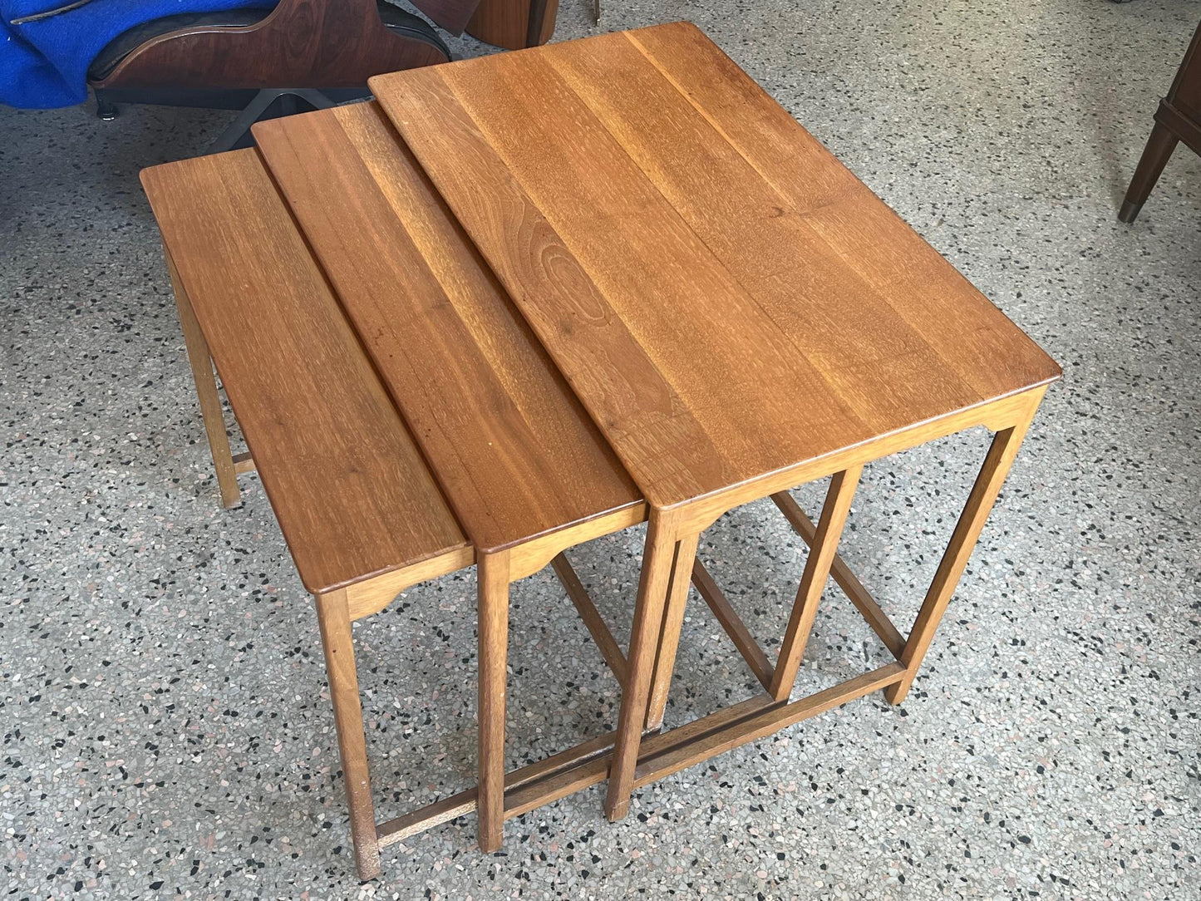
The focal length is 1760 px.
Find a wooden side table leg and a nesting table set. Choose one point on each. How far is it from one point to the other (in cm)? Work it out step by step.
Wooden side table leg: pixel (640, 658), depth ≈ 204.7 cm
Nesting table set: pixel (575, 369), depth ≈ 197.9 cm
Gap in the image plane ≈ 34.2 cm
Depth gap = 204.7 - 197.9 = 6.8 cm
Straight-line distance = √(gap in the image plane² + depth gap²) = √(34.2² + 6.8²) = 34.9 cm
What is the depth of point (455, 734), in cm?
236.7
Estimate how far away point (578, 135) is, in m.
2.310
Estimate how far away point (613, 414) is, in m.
1.938
